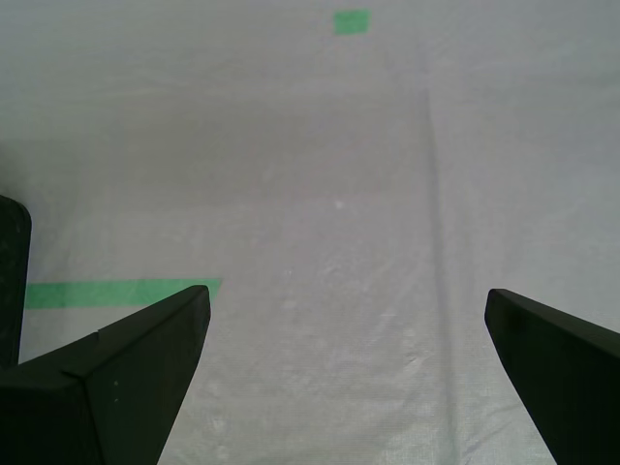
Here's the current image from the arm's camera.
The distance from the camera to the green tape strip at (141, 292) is two hundred seventy-seven millimetres.
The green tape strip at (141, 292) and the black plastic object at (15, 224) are one hundred five millimetres apart.
